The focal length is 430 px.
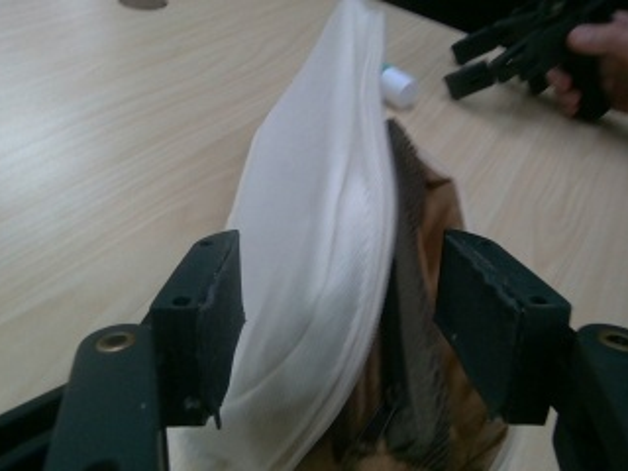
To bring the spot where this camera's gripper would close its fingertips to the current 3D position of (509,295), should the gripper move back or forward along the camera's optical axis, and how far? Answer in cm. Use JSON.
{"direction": "back", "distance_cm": 3.7}

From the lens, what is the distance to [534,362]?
2.86 inches

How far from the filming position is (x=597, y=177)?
0.34 m

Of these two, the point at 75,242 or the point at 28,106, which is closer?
the point at 75,242

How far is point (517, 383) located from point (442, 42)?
1.639 ft

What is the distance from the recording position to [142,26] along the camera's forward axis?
0.40 m

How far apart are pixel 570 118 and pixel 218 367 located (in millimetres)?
442

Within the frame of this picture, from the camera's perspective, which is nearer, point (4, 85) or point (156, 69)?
point (4, 85)

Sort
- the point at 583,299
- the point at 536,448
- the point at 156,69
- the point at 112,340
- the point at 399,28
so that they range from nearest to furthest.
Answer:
1. the point at 112,340
2. the point at 536,448
3. the point at 583,299
4. the point at 156,69
5. the point at 399,28

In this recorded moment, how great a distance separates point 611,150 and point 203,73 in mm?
360

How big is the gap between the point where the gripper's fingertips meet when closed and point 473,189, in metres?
0.22

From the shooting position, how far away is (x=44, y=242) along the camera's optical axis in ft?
0.69

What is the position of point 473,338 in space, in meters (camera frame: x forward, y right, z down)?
(0.086, 0.032, 0.021)

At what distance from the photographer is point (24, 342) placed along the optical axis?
0.579ft

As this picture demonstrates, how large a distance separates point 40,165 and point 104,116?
2.47 inches

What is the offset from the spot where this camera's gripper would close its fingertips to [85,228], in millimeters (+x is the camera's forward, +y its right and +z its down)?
(109, -129, -10)

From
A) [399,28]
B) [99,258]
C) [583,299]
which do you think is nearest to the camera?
[99,258]

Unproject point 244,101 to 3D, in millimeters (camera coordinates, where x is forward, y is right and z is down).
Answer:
(335, -55, -107)

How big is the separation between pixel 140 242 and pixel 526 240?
0.772 feet

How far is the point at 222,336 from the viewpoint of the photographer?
8.3 cm

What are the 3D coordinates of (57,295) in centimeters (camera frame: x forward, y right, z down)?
(19.4, -12.0, 2.8)

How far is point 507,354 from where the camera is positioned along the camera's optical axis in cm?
7.4

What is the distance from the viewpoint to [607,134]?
400 mm

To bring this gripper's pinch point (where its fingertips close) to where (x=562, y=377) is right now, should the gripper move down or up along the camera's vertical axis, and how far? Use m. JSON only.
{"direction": "down", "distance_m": 0.017}

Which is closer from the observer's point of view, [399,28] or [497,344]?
[497,344]

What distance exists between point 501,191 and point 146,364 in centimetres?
29.9

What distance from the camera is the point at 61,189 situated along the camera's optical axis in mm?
238
